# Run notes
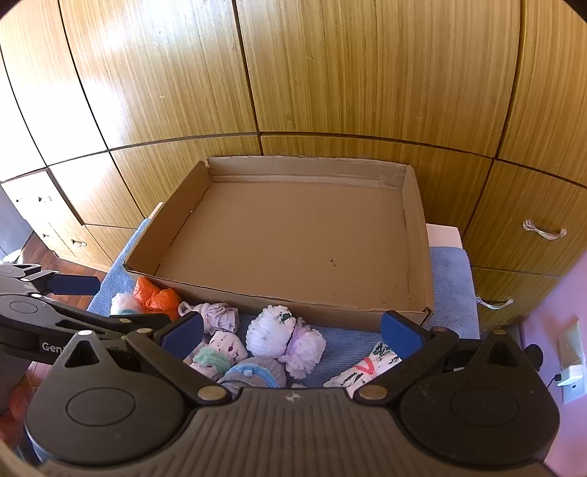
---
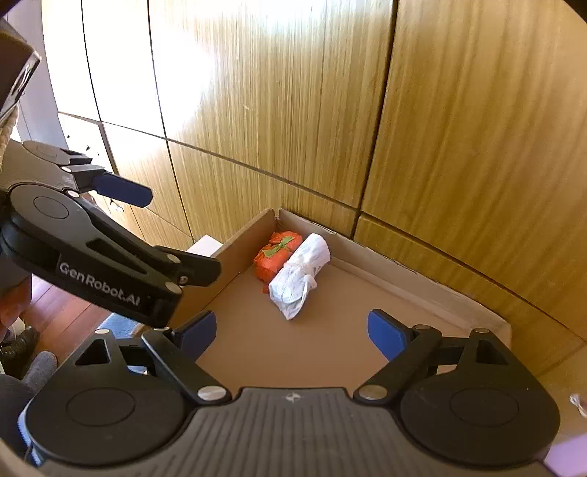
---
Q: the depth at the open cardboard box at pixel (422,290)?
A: 0.306 m
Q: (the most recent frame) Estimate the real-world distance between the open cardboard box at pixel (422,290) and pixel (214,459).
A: 0.325 m
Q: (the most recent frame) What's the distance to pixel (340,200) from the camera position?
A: 0.301 m
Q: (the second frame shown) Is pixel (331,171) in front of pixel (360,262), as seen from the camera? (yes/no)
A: Yes
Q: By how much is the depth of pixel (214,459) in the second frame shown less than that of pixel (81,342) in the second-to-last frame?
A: 0.029 m
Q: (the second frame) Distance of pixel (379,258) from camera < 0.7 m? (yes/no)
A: Yes
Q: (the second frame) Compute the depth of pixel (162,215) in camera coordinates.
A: 0.577 m
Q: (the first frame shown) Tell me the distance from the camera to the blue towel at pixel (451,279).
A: 0.255 m
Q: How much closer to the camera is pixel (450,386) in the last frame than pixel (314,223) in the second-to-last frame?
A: 0.312 m
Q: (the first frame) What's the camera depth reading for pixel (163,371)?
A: 0.062 m
